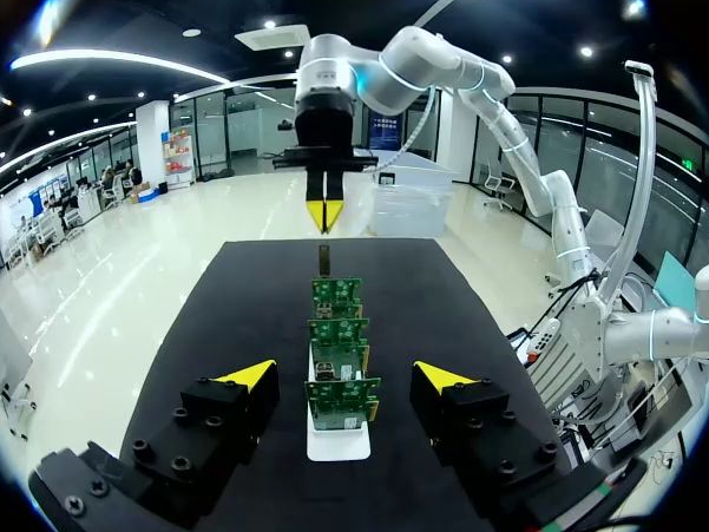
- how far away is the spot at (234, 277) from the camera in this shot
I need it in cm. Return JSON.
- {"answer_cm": 56.7}
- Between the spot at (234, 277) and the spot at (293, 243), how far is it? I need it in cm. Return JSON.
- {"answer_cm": 22.4}
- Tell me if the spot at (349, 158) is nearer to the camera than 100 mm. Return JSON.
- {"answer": false}
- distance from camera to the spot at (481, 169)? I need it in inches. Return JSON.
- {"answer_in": 192.7}
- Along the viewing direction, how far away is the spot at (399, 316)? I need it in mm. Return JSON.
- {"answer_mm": 483}
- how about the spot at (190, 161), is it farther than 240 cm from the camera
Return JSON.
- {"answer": true}
